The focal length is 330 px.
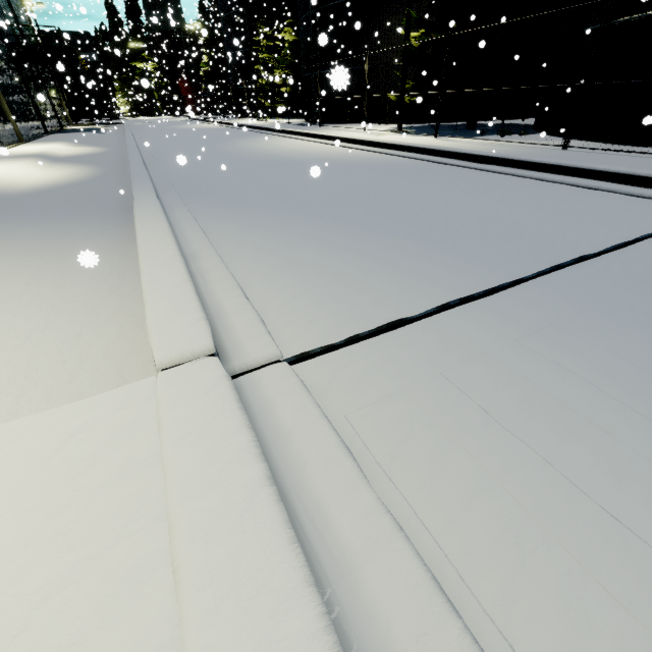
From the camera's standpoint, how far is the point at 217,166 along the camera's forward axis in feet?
31.0

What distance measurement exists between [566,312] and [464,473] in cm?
185

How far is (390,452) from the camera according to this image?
5.33ft

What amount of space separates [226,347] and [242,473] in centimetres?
113

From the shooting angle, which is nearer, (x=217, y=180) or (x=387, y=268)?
(x=387, y=268)

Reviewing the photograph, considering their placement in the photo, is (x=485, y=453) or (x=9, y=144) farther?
(x=9, y=144)

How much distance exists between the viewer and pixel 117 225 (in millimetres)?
5668

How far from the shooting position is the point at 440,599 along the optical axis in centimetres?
108

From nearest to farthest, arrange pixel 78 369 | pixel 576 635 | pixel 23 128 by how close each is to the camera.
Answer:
pixel 576 635
pixel 78 369
pixel 23 128

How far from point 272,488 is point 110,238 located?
17.7 ft

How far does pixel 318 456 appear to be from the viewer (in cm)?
154

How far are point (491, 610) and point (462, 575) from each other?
121 millimetres

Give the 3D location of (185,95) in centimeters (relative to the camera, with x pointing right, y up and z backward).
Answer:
(-2606, 4293, -6066)

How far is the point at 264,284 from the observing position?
3174 millimetres

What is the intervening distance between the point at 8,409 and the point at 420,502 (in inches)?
106

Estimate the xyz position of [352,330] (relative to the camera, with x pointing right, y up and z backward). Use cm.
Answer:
(21, -3, -248)

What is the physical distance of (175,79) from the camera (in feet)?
196

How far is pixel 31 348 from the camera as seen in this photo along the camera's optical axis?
2.77 m

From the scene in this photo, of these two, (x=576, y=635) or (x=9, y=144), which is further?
(x=9, y=144)

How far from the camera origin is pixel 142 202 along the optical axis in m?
4.87

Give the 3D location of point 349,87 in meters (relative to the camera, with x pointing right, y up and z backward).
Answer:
(1.52, 15.17, -20.70)

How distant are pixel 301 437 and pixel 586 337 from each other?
7.05 feet

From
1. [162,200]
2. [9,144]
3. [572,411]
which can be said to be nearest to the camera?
[572,411]
